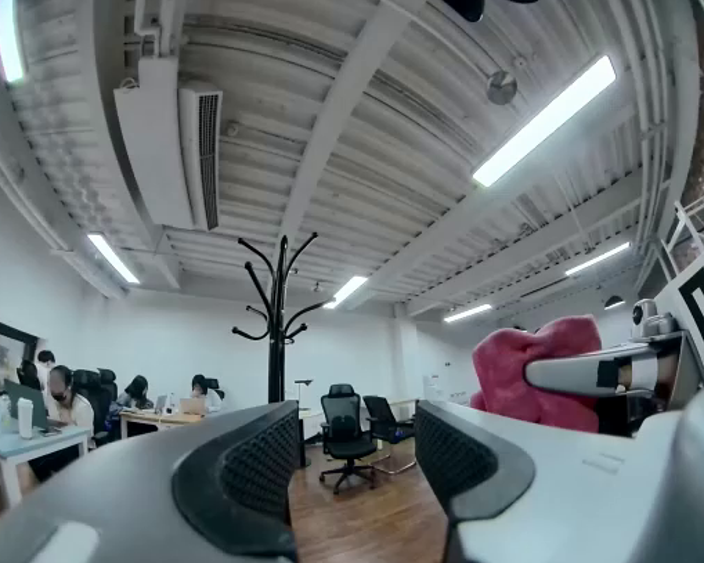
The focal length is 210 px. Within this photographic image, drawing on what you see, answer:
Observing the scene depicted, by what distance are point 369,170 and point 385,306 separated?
3476 mm

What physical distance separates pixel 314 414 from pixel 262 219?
2454 mm

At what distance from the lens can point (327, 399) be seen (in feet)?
7.436

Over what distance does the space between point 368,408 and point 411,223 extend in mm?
2348

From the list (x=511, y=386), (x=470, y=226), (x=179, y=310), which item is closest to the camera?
(x=511, y=386)

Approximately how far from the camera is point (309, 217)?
229.9cm

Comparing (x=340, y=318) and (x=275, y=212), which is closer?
(x=275, y=212)

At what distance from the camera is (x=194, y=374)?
103.34 inches

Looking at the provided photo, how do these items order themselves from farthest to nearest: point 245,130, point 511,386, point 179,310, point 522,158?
point 179,310, point 245,130, point 522,158, point 511,386

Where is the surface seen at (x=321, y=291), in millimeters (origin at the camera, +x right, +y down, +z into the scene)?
(-608, 188, 4153)

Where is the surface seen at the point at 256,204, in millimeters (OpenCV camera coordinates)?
(-981, -813, 2034)

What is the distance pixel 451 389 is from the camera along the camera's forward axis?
474.5 cm

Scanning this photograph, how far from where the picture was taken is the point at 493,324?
19.813 ft

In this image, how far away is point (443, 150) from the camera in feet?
5.124

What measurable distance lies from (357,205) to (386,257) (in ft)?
3.769

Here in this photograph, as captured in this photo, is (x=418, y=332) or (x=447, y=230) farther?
(x=418, y=332)

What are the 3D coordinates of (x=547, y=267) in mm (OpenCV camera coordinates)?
(4235, -411, 3569)

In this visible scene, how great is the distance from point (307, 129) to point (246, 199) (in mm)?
967

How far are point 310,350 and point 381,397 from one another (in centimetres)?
183.4

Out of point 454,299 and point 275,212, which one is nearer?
point 275,212

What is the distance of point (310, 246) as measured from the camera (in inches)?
110.43

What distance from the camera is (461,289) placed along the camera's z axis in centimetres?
357.6

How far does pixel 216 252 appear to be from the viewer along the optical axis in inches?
107.03
